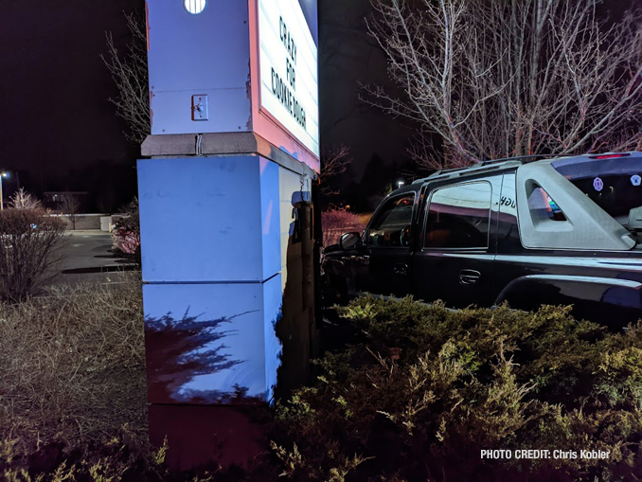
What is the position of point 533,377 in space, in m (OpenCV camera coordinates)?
(1.04, 0.67, 2.12)

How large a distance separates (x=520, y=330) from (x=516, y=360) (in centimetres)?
16

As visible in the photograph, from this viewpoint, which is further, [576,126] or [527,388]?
[576,126]

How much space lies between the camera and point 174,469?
8.23ft

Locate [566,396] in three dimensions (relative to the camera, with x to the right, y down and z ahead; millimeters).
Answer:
(1135, 717, 2006)

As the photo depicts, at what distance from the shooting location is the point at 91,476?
1875 mm

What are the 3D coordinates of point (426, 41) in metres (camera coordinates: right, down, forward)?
(1.95, -3.70, 8.04)

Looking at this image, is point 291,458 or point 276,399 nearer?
point 291,458

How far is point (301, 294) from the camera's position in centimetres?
364

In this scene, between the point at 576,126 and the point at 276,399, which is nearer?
the point at 276,399

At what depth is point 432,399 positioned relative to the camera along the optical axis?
1.81m

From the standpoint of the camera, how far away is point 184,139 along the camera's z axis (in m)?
2.54

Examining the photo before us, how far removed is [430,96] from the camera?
24.6 ft

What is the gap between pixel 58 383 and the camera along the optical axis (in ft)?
12.3

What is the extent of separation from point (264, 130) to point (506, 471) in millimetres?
2253

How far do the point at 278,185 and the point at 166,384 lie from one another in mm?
1437

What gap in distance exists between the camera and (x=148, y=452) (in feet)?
7.73

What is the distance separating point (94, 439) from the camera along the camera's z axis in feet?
9.90

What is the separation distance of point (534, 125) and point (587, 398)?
7.59 metres

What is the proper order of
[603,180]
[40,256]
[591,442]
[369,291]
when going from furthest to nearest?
[40,256] > [369,291] > [603,180] > [591,442]

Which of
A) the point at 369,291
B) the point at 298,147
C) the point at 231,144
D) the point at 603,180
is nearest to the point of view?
the point at 231,144

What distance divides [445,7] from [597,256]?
5927 mm

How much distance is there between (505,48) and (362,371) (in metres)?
8.01
